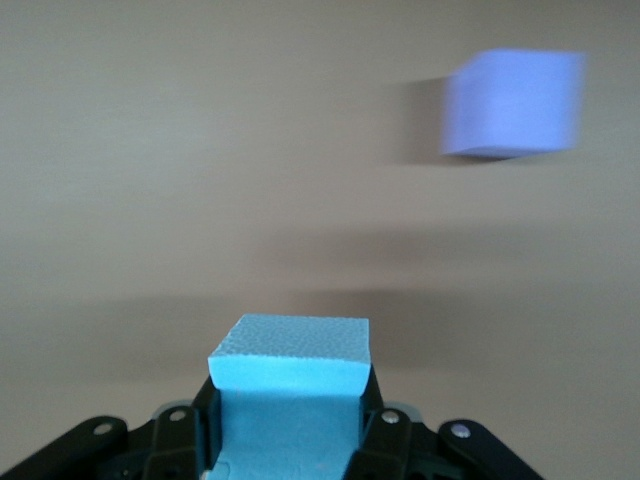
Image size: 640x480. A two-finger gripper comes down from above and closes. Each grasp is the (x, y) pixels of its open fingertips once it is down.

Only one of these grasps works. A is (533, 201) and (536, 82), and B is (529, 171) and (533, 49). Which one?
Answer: B

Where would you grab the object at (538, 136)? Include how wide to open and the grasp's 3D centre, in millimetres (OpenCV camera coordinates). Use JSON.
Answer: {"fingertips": [[491, 46], [494, 168]], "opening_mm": 85, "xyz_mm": [122, -95, 275]}

